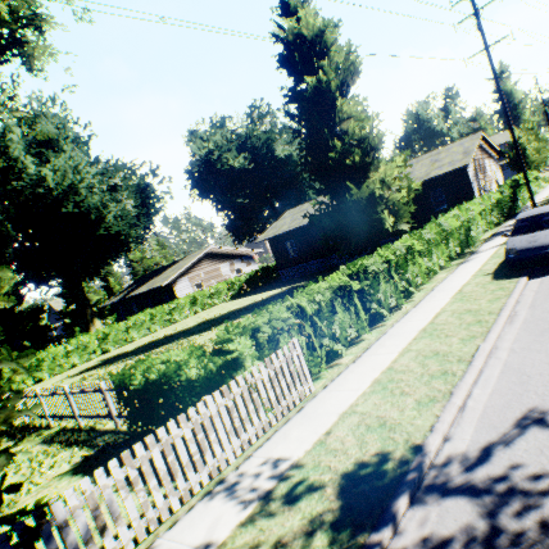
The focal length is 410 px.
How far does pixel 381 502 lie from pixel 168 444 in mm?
3464

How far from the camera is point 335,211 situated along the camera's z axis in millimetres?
29307

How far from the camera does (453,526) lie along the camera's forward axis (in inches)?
165

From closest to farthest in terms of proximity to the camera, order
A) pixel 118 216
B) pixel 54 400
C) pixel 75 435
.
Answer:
pixel 75 435 < pixel 54 400 < pixel 118 216

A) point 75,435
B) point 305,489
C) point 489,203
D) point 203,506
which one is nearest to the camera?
point 305,489

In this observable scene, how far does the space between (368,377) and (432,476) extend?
362cm

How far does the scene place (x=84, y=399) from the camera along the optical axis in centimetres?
1360

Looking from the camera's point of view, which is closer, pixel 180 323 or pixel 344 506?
pixel 344 506

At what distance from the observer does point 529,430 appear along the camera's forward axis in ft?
16.8

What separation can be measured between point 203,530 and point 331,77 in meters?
27.3

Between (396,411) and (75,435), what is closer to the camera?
(396,411)

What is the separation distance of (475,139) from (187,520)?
3176 centimetres

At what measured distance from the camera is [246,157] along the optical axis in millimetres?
54190

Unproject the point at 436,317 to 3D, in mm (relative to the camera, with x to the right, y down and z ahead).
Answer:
(4499, 1171, 10907)

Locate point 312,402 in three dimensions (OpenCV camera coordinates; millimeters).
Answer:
(819, 2630, 8563)

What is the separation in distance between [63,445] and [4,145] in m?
33.1

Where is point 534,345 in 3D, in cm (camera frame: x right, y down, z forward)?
(497, 135, 734)

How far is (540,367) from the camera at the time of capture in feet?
21.3

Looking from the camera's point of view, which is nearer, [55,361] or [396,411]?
[396,411]

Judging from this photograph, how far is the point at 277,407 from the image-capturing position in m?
8.43

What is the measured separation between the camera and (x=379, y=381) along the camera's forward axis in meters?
8.24

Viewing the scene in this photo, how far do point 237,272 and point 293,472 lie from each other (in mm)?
45710

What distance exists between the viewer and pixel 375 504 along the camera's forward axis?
484 centimetres
